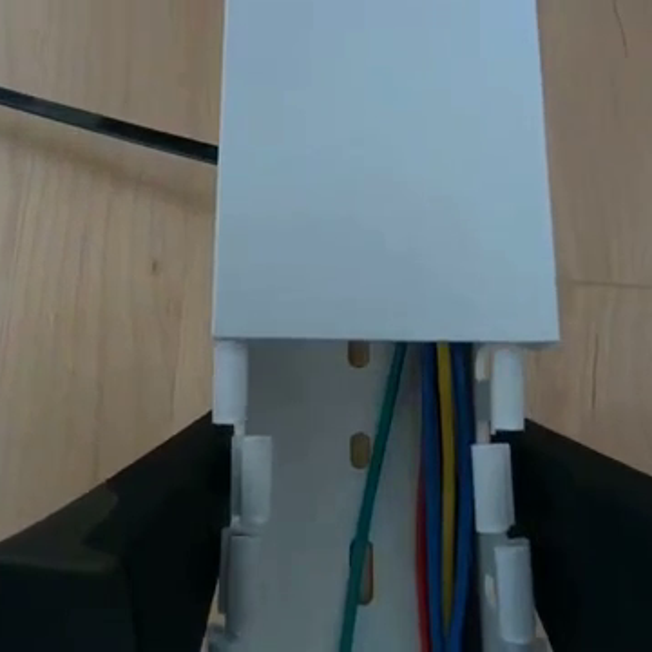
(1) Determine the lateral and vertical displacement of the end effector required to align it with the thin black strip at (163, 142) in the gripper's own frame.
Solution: left: 4.6 cm, up: 5.0 cm
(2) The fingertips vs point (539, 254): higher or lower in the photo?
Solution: lower
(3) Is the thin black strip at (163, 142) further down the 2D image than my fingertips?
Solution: no
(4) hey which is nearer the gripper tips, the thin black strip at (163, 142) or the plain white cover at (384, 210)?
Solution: the plain white cover
